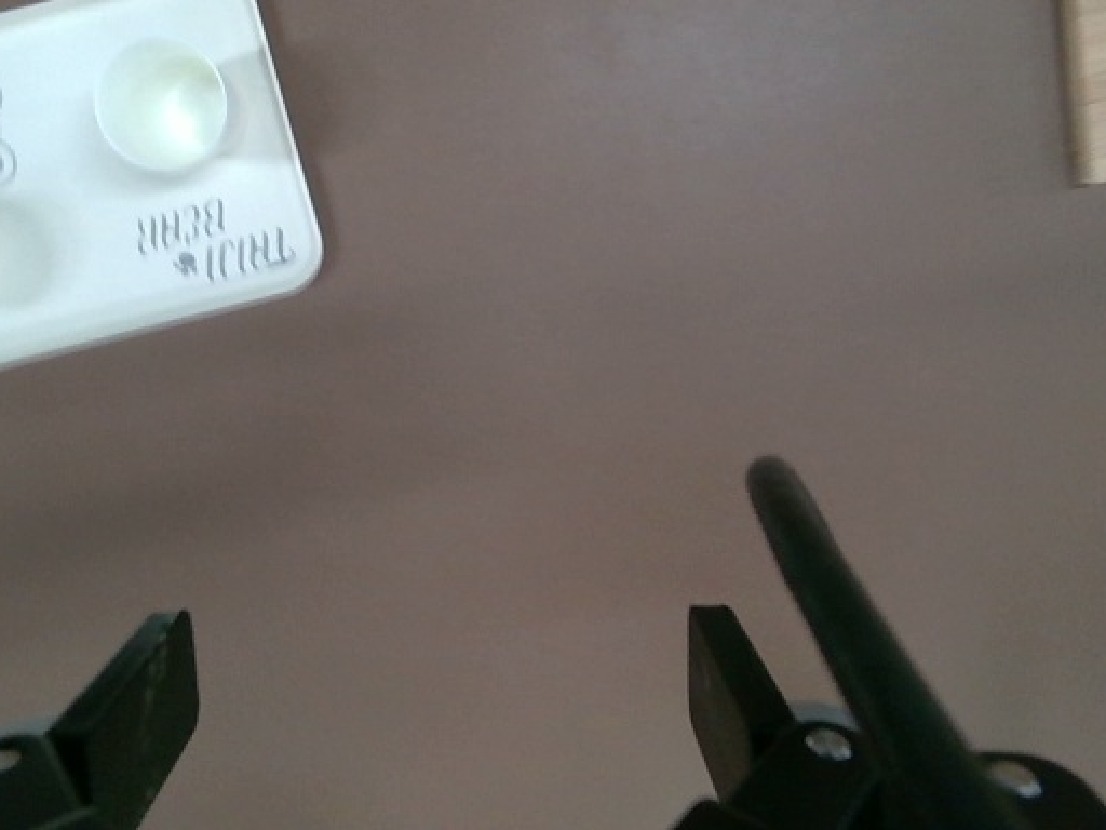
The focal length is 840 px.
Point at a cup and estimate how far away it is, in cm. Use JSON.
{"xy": [160, 94], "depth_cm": 55.4}
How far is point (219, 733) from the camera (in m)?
0.637
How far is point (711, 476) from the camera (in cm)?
61.0
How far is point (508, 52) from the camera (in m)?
0.558
